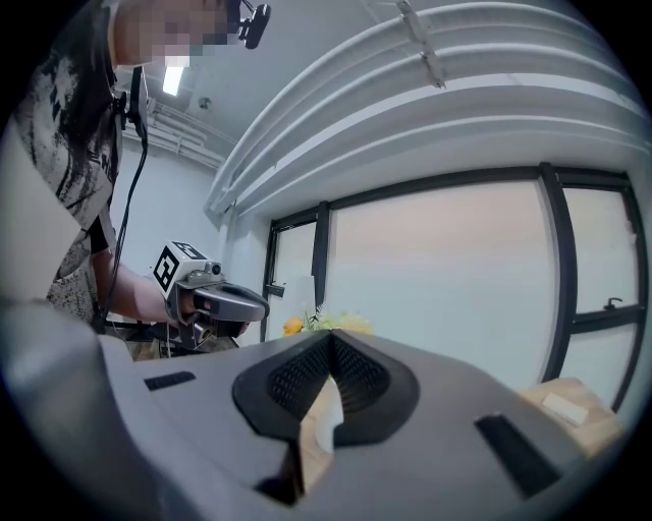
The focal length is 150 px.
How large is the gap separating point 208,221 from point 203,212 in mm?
178

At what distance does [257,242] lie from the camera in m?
1.829

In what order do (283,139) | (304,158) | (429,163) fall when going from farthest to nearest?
(304,158) > (283,139) > (429,163)

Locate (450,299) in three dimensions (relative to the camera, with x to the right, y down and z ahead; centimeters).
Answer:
(70.1, 24.2, 72.4)

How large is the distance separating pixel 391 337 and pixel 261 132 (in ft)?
5.291

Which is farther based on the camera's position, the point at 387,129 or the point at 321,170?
the point at 321,170

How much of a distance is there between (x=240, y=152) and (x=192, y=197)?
1.837m

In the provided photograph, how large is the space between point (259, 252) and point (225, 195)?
855 mm

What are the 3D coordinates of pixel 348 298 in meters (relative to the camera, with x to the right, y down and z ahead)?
(0.167, 0.326, 1.178)

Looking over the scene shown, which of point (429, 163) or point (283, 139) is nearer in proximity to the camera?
point (429, 163)

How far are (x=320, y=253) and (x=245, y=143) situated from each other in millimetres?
1048

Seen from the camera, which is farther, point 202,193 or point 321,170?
point 202,193

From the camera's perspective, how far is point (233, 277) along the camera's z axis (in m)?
2.055

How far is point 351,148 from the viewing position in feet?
2.974

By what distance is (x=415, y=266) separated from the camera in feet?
2.924

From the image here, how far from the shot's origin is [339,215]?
1337mm

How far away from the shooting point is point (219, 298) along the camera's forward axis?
6.98 inches

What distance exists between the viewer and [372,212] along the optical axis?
1.129 m

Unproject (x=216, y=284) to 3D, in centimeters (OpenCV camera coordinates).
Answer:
(-18.8, 4.6, 22.6)

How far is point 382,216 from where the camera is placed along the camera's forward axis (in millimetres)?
1072

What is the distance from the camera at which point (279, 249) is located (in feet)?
6.032

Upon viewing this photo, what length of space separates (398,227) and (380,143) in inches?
21.52

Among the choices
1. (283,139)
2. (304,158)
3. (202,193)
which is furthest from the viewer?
(202,193)
